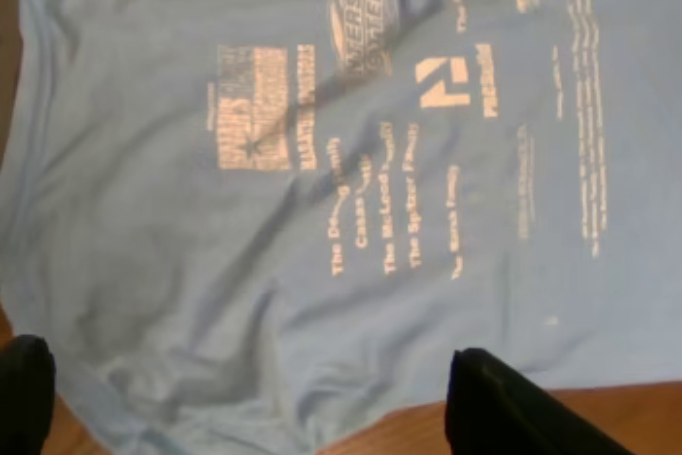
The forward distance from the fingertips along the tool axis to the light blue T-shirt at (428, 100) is 36.5 cm.
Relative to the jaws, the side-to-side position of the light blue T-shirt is 12.8 cm right.
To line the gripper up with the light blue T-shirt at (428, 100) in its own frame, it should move 12.8 cm right and 10.2 cm down.
